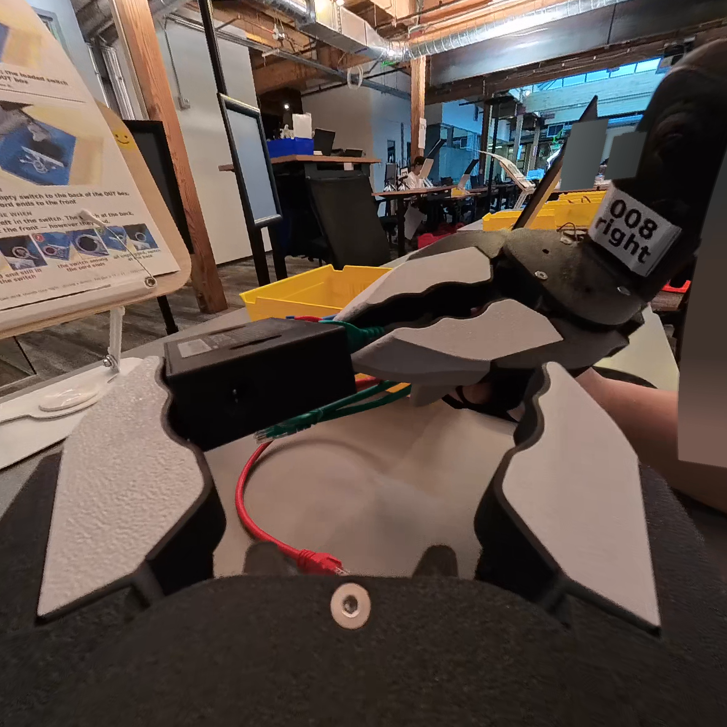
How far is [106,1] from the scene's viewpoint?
2.908 metres

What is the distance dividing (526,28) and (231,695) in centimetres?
659.6

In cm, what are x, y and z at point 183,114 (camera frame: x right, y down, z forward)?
(-234.6, -324.8, 441.0)

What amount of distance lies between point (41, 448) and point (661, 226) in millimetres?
520

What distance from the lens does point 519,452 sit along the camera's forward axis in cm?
8.1

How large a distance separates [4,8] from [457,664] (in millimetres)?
655

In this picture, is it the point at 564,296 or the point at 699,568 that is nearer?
the point at 699,568

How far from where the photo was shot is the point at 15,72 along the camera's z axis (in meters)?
0.339

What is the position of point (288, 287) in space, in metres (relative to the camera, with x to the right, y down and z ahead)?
(-0.118, -0.121, 0.535)

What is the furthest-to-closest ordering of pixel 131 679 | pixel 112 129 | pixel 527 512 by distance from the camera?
pixel 112 129 → pixel 527 512 → pixel 131 679

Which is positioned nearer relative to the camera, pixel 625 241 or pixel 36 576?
pixel 36 576

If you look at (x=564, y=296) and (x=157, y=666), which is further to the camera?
(x=564, y=296)

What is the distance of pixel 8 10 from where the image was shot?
35.9cm

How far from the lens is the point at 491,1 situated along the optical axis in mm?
4540

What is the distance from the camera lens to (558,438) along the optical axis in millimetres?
86

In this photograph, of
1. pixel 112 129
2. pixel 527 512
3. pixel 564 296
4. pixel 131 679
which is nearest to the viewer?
pixel 131 679

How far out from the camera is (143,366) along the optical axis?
0.106 metres

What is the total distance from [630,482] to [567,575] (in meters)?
0.030

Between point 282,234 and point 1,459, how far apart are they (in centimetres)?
289.8

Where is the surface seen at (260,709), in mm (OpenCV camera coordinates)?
(-12, 41, 39)

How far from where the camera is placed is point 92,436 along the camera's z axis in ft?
0.263

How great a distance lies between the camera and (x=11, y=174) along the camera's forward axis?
0.322 m

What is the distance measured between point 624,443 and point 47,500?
128 millimetres
